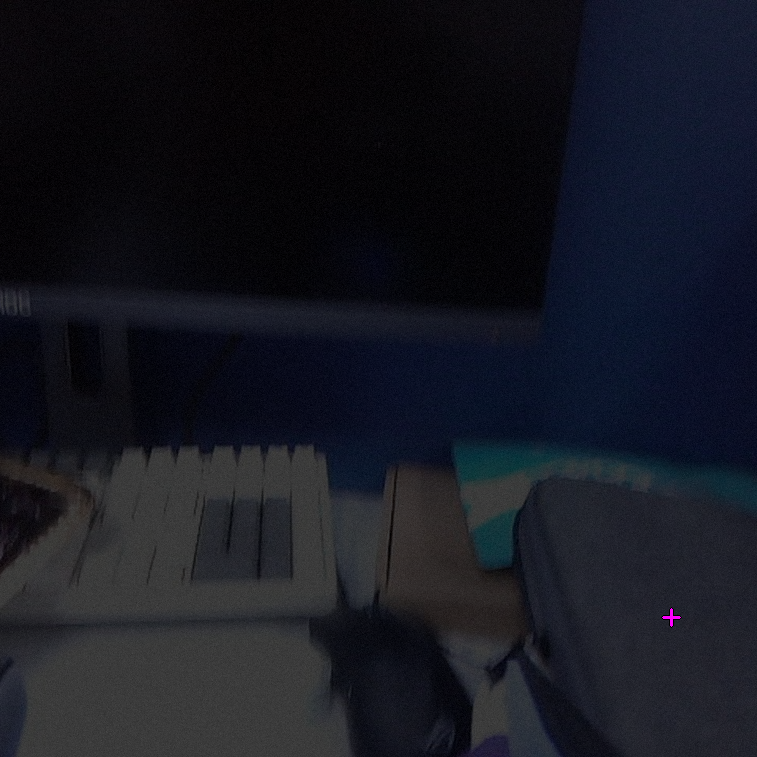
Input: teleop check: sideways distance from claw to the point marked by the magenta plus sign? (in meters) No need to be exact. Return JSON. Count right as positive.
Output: {"right_m": 0.15}
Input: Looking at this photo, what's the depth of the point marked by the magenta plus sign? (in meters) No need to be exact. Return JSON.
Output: {"result_m": 0.30}
